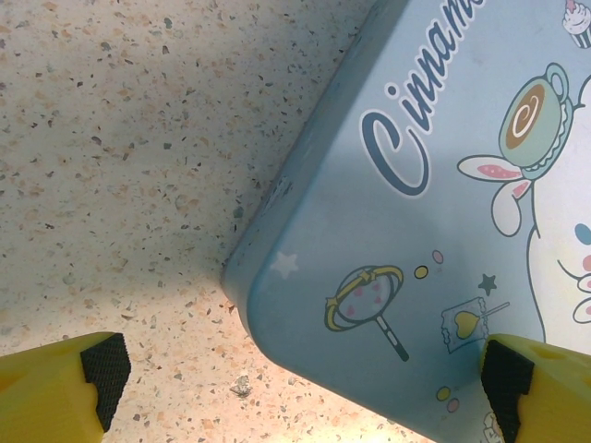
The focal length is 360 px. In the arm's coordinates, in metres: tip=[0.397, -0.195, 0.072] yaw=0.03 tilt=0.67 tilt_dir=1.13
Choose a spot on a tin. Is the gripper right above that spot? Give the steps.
Tin: pixel (405, 232)
Spot straight below the gripper: (300, 352)
Gap right in the image ≈ 0.022 m
Gap up in the image ≈ 0.031 m
Image right, in the arm's axes = (cos(yaw), sin(yaw)) = (cos(0.03), sin(0.03)) = (1.000, 0.030)
Image up, in the arm's axes = (-sin(yaw), cos(yaw)) = (-0.030, 1.000)
Move = gap right × image right + gap up × image up = 0.022 × (1.000, 0.030) + 0.031 × (-0.030, 1.000) = (0.021, 0.032) m
Target = tip + move = (0.397, -0.195) + (0.021, 0.032) = (0.418, -0.163) m
Length of the move = √(0.021² + 0.032²) = 0.038 m
Lined up (within 0.02 m)? 0.038 ≥ 0.02, so no
